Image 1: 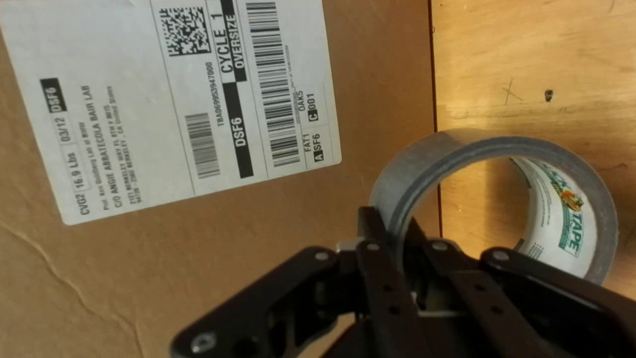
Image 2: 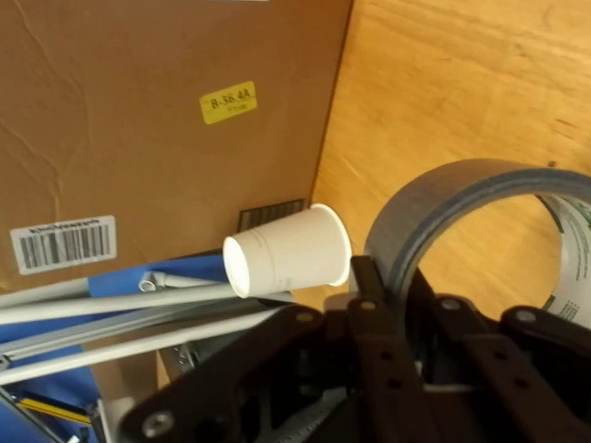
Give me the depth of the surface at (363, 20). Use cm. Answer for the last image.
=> Roughly 37.4 cm.
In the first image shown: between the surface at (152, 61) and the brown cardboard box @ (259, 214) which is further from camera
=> The brown cardboard box @ (259, 214).
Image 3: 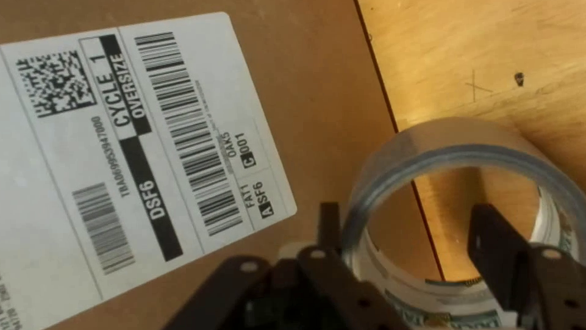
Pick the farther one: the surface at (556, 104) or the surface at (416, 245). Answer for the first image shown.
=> The surface at (556, 104).
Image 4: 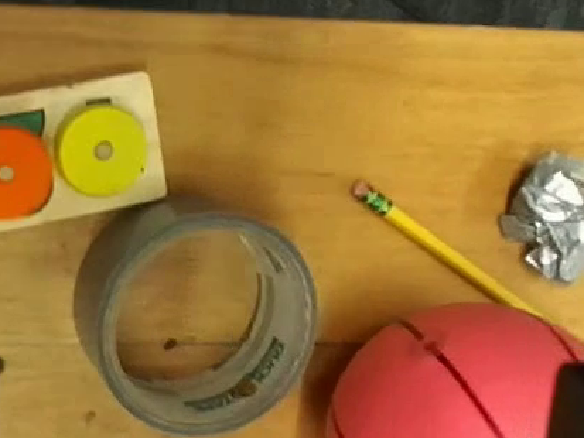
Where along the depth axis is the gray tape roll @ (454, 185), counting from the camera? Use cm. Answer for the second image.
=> Roughly 14.7 cm.
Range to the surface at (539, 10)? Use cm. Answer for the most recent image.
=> Roughly 156.2 cm.
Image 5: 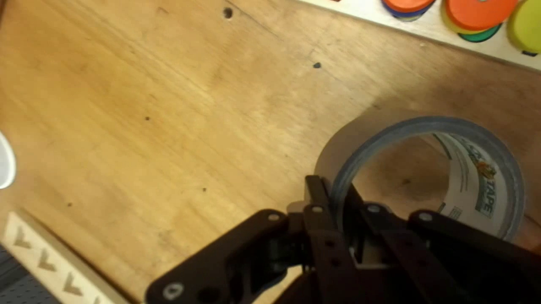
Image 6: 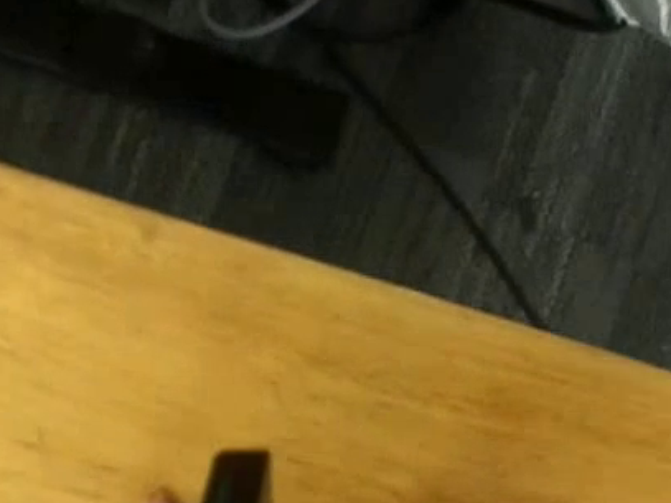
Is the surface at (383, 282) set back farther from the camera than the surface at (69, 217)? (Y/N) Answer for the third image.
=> Y.
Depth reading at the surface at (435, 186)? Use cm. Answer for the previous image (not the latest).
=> Roughly 24.2 cm.
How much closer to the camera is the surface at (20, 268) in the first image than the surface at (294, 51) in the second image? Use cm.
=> 20.6 cm.
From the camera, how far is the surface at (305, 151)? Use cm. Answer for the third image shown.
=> Roughly 22.2 cm.
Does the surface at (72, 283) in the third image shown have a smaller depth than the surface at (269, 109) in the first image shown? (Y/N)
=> Y.
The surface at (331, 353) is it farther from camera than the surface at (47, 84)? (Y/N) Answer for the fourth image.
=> Y.
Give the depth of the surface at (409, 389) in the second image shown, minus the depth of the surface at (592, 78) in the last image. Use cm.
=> -123.4 cm.
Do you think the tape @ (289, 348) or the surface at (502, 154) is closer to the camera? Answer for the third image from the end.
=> The tape @ (289, 348).
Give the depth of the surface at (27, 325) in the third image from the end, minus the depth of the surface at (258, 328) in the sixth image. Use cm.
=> 11.1 cm.
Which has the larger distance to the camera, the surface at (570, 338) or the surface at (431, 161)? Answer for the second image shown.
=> The surface at (431, 161).
